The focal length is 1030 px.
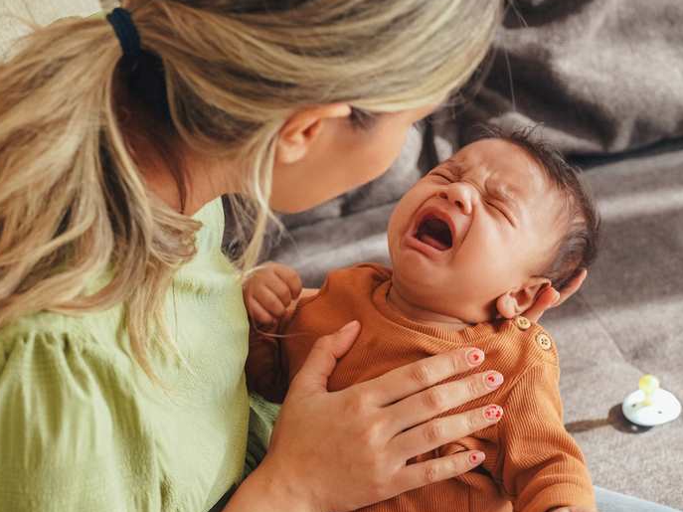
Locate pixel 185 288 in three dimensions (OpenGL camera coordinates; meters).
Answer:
(-0.15, -0.03, -0.99)

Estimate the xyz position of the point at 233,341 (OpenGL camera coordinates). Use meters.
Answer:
(-0.11, -0.09, -1.04)

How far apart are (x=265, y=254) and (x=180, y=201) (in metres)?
0.69

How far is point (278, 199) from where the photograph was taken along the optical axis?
0.94m

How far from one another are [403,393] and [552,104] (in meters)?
0.93

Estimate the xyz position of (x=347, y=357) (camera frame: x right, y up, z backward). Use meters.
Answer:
(0.01, -0.11, -1.13)

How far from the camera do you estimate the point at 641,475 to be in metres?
1.38

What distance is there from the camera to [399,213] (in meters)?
1.21

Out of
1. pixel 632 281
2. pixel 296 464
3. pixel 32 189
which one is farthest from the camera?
pixel 632 281

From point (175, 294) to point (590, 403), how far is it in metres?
0.73

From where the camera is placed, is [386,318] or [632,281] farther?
[632,281]

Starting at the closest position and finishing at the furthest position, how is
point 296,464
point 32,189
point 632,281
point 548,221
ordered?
point 32,189, point 296,464, point 548,221, point 632,281

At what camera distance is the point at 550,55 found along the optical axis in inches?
69.6

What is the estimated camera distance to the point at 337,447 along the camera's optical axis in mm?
996

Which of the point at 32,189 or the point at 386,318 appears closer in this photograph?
the point at 32,189

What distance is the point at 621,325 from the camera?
1.60m

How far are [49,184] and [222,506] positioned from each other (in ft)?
1.35

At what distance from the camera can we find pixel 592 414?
144 cm

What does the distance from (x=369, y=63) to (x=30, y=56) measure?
274 mm

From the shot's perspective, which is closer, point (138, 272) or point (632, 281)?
point (138, 272)

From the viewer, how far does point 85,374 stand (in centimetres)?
78

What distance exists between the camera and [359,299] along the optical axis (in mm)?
1189

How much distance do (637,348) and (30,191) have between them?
107cm
